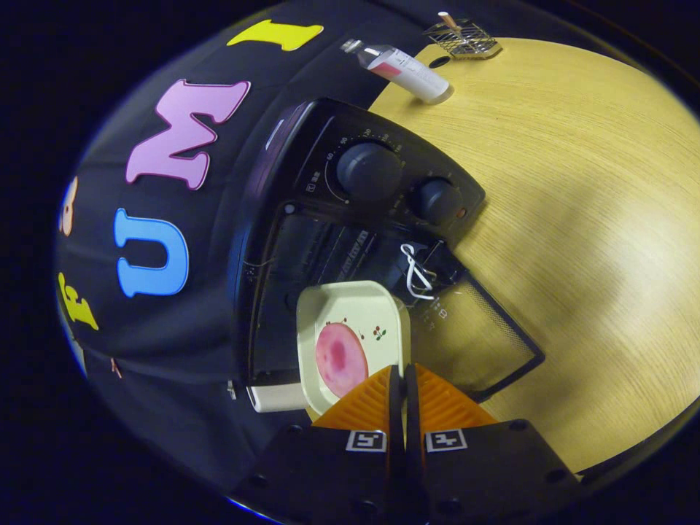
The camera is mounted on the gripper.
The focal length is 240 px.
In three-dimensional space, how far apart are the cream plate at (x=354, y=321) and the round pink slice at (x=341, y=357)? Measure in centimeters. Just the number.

4.3

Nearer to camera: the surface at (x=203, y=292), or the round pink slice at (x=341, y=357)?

round pink slice at (x=341, y=357)

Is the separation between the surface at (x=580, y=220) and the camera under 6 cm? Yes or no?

No.

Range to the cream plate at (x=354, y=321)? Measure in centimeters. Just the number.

19.4

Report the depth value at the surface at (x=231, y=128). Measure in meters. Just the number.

0.456

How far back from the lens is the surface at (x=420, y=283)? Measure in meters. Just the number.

0.199

